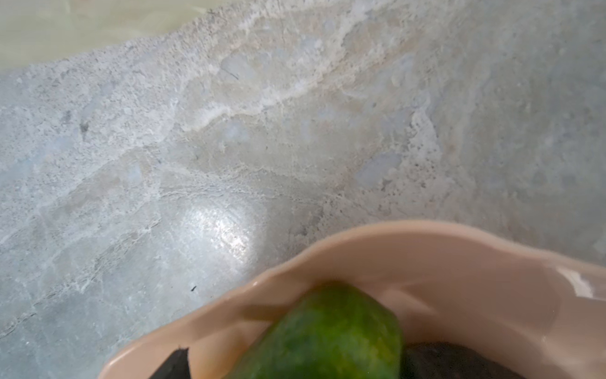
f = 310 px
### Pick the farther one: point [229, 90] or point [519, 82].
point [229, 90]

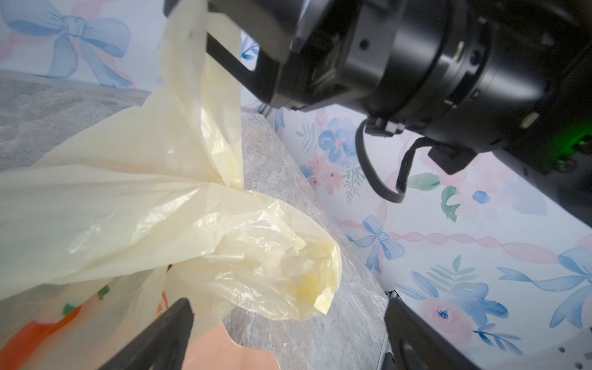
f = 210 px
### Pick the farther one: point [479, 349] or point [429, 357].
point [479, 349]

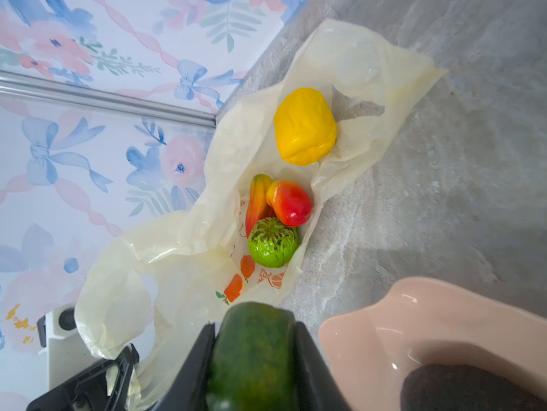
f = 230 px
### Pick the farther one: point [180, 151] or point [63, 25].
point [180, 151]

